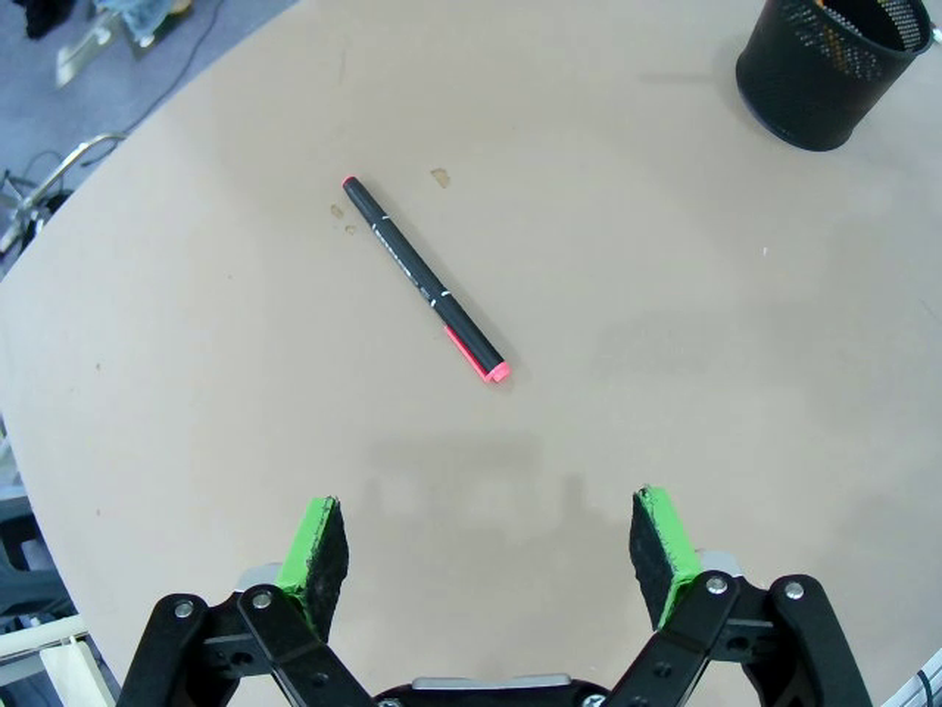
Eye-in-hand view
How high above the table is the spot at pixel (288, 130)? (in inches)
It's 0.0 inches up.
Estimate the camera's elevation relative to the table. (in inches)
The camera is at 9.8 inches.
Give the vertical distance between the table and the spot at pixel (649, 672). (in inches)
It's 6.7 inches up.
